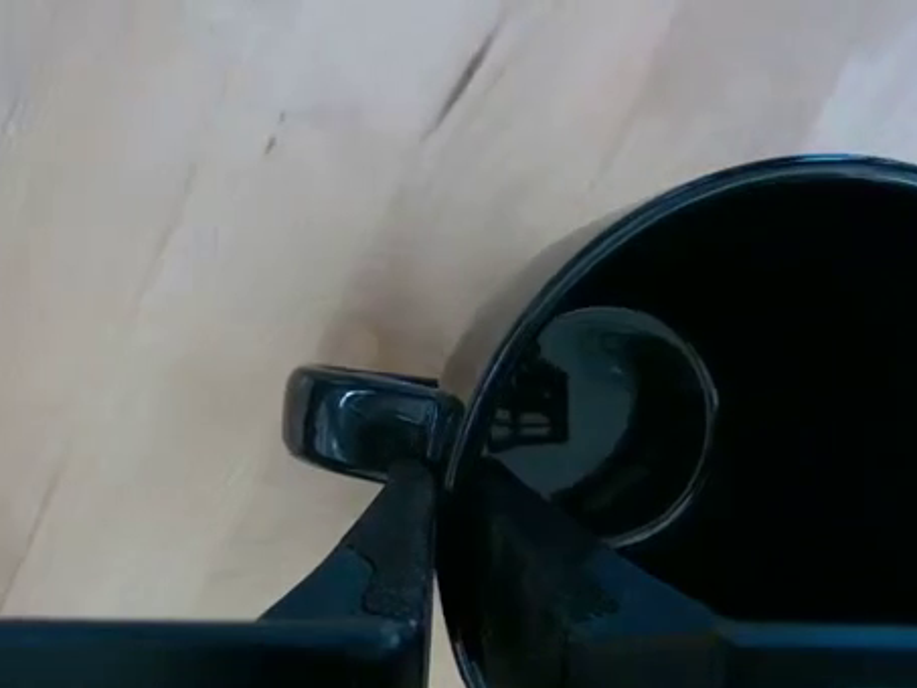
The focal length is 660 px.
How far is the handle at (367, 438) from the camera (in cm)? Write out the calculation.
True size ≈ 1.9 cm
Edge pixels: (362, 477), (376, 373)
Size in pixels = √((376 - 362)² + (477 - 373)²) = 105 px
Distance = focal length · true size / size in pixels = 660 · 1.9 / 105 = 11.9 cm
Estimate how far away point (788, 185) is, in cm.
9.3
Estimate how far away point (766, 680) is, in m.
0.04
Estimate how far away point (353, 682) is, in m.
0.04
